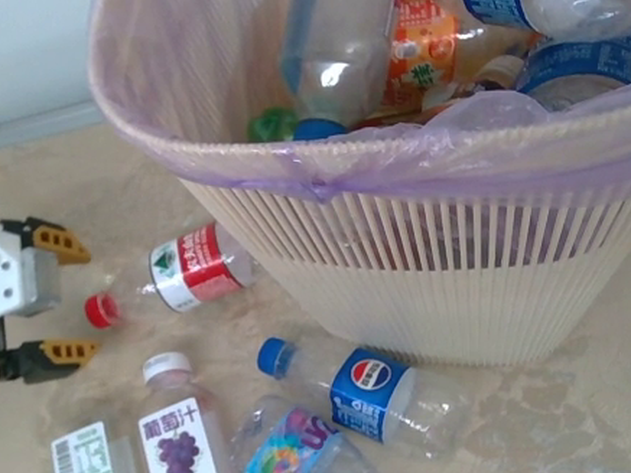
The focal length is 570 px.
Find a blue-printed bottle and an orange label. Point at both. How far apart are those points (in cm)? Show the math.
Blue-printed bottle: pixel (412, 408), depth ≈ 37.3 cm
Orange label: pixel (423, 45), depth ≈ 34.0 cm
Offset in the image plane ≈ 22.4 cm
Depth offset = 37.3 − 34.0 = 3.3 cm
Straight-line distance = √(offset in the image plane² + depth offset²) = √(22.4² + 3.3²) = 22.6 cm
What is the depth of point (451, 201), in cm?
19.0
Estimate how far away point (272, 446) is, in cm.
40.0
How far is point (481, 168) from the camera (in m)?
0.17
